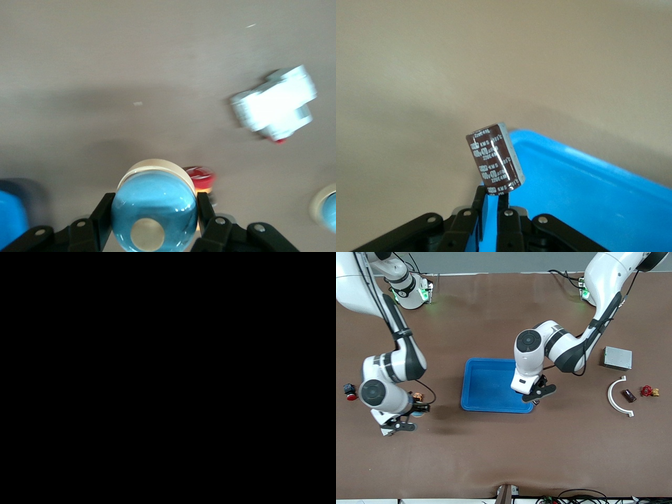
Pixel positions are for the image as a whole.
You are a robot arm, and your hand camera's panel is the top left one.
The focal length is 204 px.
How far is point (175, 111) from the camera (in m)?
0.26
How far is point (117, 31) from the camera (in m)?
0.24
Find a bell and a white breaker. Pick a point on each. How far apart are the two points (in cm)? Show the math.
Bell: at (155, 207), depth ≈ 12.5 cm
White breaker: at (275, 104), depth ≈ 23.1 cm
Gap across the image ≈ 15.1 cm
Depth gap = 23.1 − 12.5 = 10.6 cm
Distance = √(gap across the image² + depth gap²) = √(15.1² + 10.6²) = 18.4 cm
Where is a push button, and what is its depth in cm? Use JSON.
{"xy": [198, 176], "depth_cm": 25.6}
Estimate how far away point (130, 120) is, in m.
0.26
